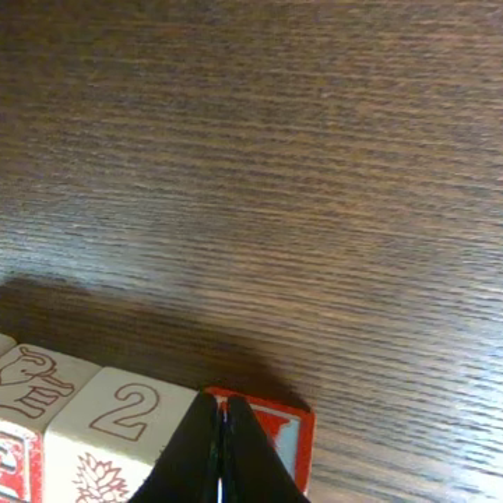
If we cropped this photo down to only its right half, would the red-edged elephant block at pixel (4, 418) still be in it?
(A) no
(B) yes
A
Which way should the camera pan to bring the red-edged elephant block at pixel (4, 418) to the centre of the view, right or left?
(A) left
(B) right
A
